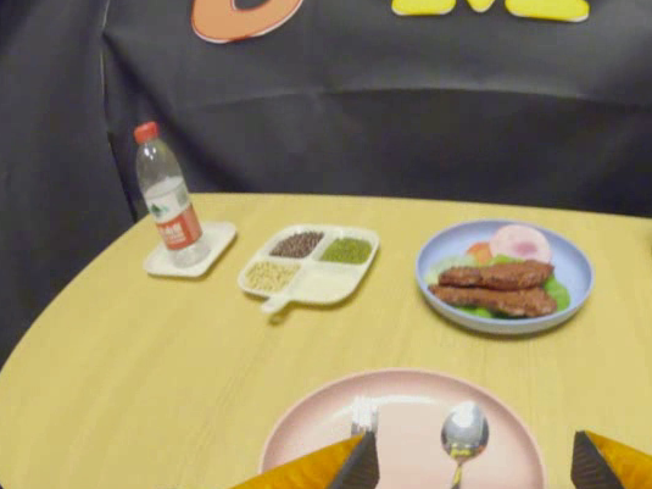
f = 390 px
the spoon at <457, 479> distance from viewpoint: 219 mm
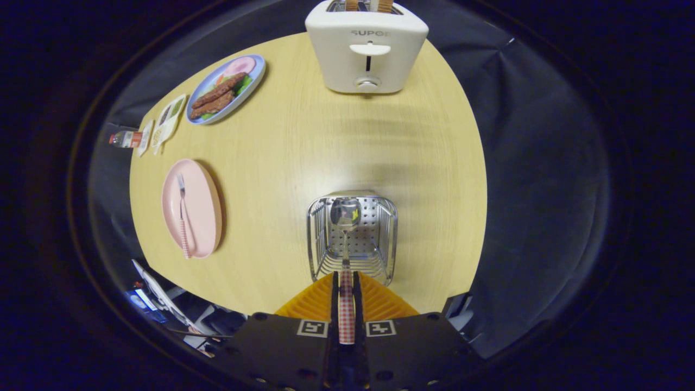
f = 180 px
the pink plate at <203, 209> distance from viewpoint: 244 mm
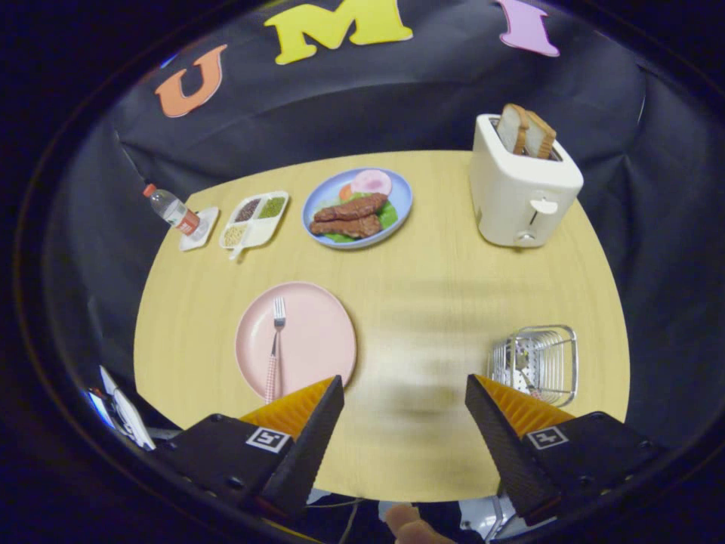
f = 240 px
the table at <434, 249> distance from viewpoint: 375 mm
